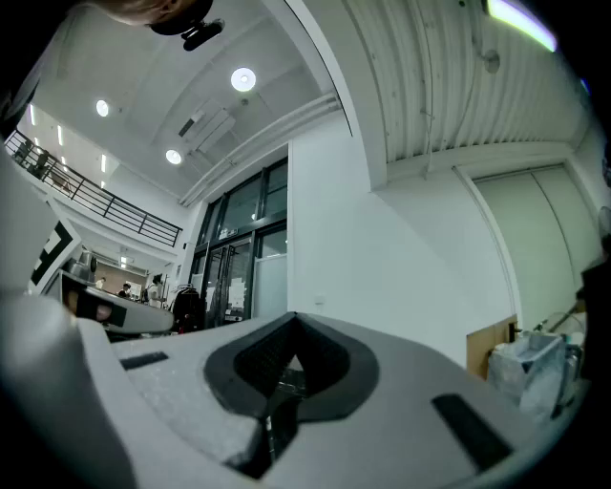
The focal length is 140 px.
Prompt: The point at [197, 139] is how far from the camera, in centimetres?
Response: around 287.3 cm

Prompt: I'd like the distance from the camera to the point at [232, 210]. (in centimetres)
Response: around 355.7 cm

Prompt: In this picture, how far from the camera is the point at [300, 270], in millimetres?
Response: around 1644 mm

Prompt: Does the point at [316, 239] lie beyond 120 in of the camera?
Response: nope

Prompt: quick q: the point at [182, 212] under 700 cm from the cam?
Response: yep

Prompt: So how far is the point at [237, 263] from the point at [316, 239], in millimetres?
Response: around 1806 mm

